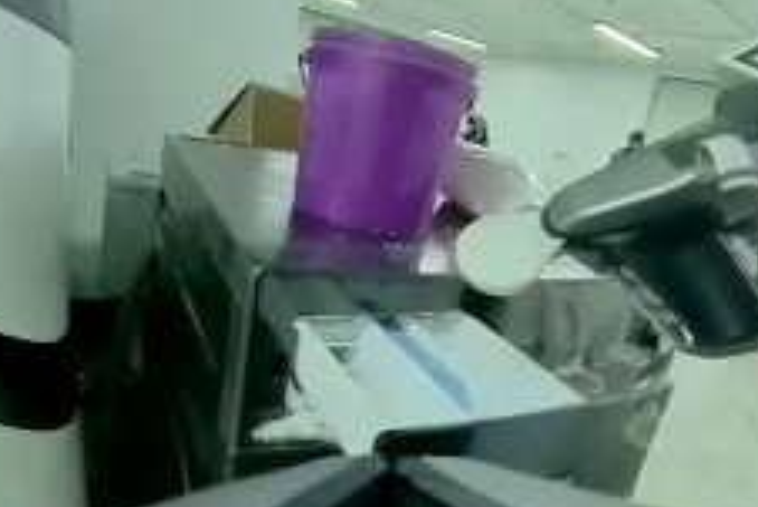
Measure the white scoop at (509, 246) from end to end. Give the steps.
Real size: about 4.7 cm
Endpoints: (465, 277), (540, 226)
Size in the image = sqrt((540 - 465)^2 + (277 - 226)^2) = 91 px
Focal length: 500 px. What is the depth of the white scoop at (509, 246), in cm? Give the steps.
Depth = focal length * real size / size in the image = 500 * 4.7 / 91 = 25.8 cm
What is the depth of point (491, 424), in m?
0.204
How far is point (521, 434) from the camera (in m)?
0.213
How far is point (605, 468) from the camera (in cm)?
25.6
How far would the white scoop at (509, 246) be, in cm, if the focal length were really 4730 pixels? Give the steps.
Depth = focal length * real size / size in the image = 4730 * 4.7 / 91 = 244.3 cm
